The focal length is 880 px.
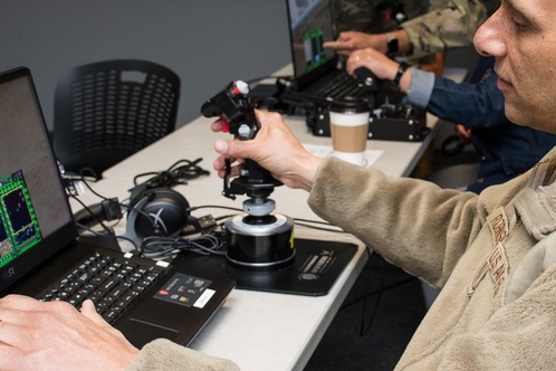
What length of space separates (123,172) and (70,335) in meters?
1.28

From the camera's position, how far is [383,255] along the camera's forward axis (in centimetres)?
153

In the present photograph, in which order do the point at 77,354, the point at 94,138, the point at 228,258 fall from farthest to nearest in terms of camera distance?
the point at 94,138, the point at 228,258, the point at 77,354

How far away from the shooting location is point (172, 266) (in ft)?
4.93

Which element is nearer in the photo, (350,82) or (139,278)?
(139,278)

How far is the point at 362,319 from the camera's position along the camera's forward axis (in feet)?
9.54

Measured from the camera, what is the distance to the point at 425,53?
9.99 ft

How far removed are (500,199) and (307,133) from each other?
133cm

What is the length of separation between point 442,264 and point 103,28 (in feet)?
12.8

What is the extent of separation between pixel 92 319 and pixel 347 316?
6.78 feet

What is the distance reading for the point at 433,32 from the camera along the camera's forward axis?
2.97m

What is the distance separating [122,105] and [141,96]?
0.07 metres

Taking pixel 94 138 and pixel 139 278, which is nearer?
pixel 139 278

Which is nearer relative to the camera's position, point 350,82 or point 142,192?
point 142,192

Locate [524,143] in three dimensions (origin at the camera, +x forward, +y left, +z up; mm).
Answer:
(2431, -693, 118)

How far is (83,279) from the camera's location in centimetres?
140

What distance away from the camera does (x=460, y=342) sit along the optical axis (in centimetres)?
82

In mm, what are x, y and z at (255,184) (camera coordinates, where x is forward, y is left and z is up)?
(1564, 40, 1)

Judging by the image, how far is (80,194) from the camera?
79.2 inches

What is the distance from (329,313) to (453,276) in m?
0.33

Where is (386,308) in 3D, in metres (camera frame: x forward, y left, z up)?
(3.05, -0.38, -0.43)

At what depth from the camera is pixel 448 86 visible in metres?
2.43

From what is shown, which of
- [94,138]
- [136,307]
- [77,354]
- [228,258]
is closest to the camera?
[77,354]
